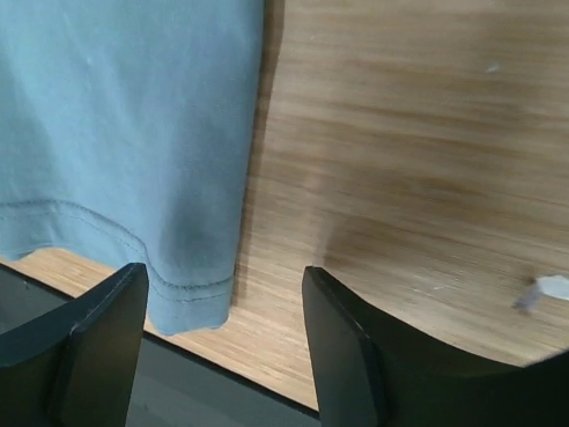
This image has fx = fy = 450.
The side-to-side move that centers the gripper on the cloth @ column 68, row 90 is 5.7 cm left.
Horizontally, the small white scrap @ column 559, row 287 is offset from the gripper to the right.
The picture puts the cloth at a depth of 16.7 cm.
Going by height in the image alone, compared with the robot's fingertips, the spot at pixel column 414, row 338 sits lower.
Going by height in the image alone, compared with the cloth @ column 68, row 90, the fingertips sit lower.
